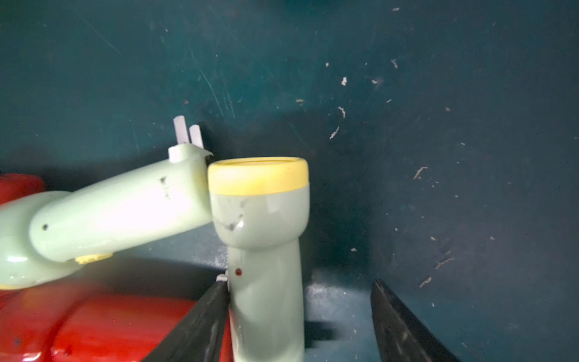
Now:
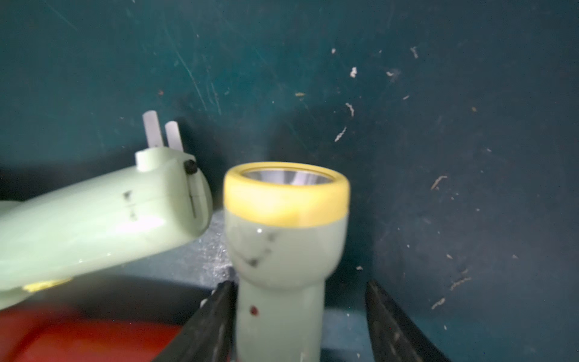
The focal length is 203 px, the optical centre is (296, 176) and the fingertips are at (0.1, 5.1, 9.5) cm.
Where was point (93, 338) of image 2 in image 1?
[124, 308]
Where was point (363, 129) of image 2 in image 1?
[353, 128]
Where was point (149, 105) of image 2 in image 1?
[176, 112]
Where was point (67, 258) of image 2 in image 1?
[112, 233]
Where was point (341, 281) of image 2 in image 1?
[337, 262]
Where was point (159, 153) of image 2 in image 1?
[187, 148]
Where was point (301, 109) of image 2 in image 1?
[301, 112]
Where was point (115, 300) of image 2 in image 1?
[142, 279]
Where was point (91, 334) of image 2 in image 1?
[122, 305]
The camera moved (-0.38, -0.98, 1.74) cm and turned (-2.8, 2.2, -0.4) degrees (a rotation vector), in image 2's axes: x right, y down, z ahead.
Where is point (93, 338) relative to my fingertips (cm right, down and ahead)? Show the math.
In image 1: (124, 308)
Lens distortion: small
Without the rotation = (124, 308) rotated by (2.8, -2.2, 0.4) degrees = (115, 297)
Parallax in y = 297 - 338 = -41 px
Pixels from centre = 297 - 176 = 121 px
Depth = (focal length * move down - pixels from centre * move ahead) / parallax = (203 * (-0.98) - 121 * 1.74) / (-41) = (-198.94 - 210.54) / (-41) = -409.48 / (-41) = 10.0 cm
Right of the camera ~ -10.1 cm
Down from the camera ~ 7.5 cm
From the fingertips = (right, down, depth) - fingertips = (-10.1, 7.5, 10.0) - (0.1, 5.1, 9.5) = (-10.2, 2.4, 0.5) cm
Would the fingertips close on that exact spot? no
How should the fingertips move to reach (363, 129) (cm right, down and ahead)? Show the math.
In image 1: (353, 128)
Lens distortion: small
Without the rotation = (353, 128) rotated by (2.8, -2.2, 0.4) degrees = (346, 118)
Parallax in x = 346 - 363 = -17 px
Pixels from centre = 346 - 296 = 50 px
Depth = (focal length * move right - pixels from centre * move ahead) / parallax = (203 * (-0.38) - 50 * 1.74) / (-17) = (-77.14 - 87) / (-17) = -164.14 / (-17) = 9.7 cm
Right of the camera = (x - centre x) * depth / focal length = (363 - 296) * 9.7 / 203 = 3.2 cm
Down from the camera = (y - centre y) * depth / focal length = (129 - 176) * 9.7 / 203 = -2.2 cm
From the fingertips = (right, down, depth) - fingertips = (3.2, -2.2, 9.7) - (0.1, 5.1, 9.5) = (3.1, -7.3, 0.2) cm
Would the fingertips close on that exact spot? no
